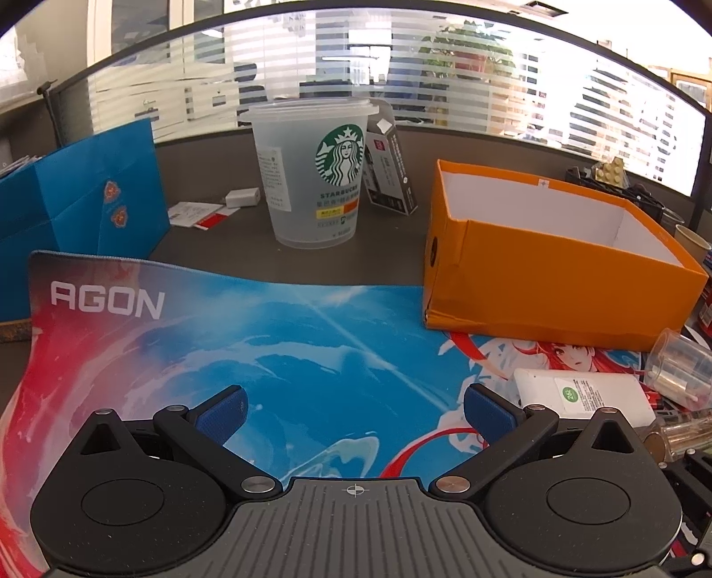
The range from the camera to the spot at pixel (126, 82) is 16.1 inches.
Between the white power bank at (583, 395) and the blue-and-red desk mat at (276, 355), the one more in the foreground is the white power bank.
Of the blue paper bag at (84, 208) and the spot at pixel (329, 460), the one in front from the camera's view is the spot at pixel (329, 460).
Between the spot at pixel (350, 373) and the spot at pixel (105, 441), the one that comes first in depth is the spot at pixel (105, 441).
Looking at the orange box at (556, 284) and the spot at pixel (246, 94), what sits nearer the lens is the orange box at (556, 284).
